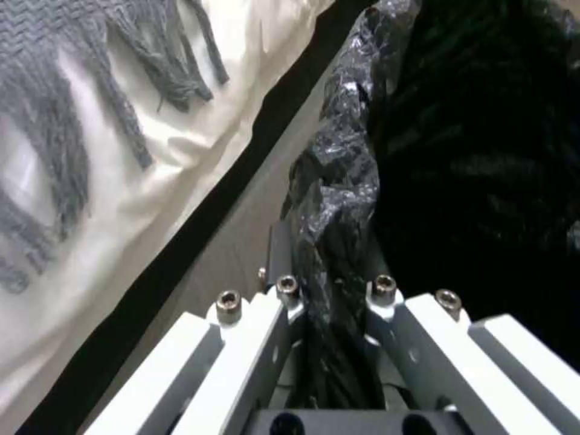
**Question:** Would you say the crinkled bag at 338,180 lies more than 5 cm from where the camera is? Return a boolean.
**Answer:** True

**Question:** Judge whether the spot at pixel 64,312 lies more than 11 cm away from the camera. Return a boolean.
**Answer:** True

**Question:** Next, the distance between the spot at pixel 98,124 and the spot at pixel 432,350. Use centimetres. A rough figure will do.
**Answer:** ~27 cm

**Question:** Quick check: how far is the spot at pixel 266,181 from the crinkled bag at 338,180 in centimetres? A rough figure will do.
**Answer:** ~47 cm

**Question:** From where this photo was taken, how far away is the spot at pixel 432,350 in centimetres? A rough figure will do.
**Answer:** ~7 cm

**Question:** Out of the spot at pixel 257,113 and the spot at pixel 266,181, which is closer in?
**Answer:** The spot at pixel 257,113

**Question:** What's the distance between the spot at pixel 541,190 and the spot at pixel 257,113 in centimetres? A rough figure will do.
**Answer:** ~37 cm

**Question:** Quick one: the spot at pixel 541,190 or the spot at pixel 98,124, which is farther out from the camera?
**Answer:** The spot at pixel 98,124

